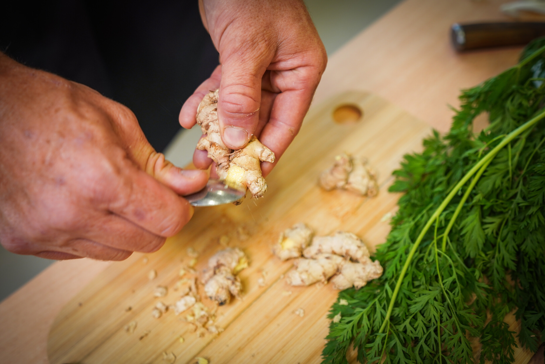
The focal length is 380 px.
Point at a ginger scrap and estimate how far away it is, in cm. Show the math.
Pixel: (228, 159)
Endpoints: (199, 105), (261, 195)
Size in pixels = √((261 − 199)² + (195 − 105)²) = 109 px
Actual size ≈ 7.9 cm
Depth = focal length × actual size / size in pixels = 380 × 7.9 / 109 = 27.5 cm
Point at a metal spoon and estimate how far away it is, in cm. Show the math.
Pixel: (215, 195)
Endpoints: (184, 198), (245, 191)
Size in pixels = √((245 − 184)² + (198 − 191)²) = 61 px
Actual size ≈ 4.2 cm
Depth = focal length × actual size / size in pixels = 380 × 4.2 / 61 = 26.2 cm
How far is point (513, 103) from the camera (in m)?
0.344
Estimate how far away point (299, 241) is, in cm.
32.3
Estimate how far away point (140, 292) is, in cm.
32.0
